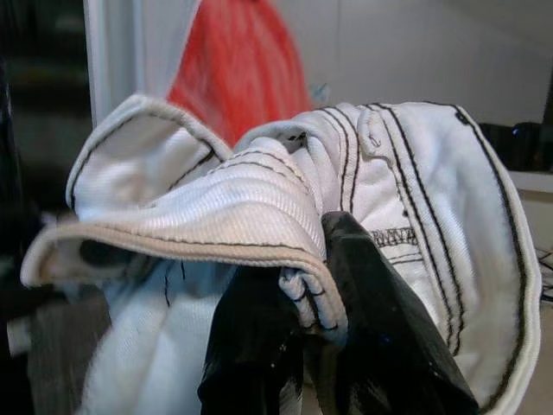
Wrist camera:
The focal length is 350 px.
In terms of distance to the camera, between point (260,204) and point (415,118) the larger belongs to point (415,118).
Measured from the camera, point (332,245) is 8 cm away.
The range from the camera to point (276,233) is 6 cm.
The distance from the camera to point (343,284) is 6 cm.
